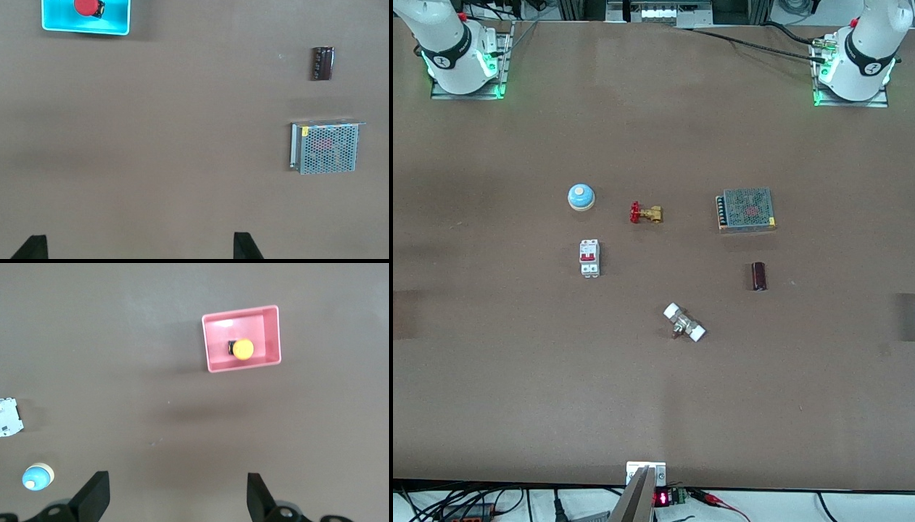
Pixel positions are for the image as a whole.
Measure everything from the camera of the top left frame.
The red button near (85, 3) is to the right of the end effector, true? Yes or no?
no
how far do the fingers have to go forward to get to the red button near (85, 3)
35cm
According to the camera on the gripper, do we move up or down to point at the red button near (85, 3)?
up
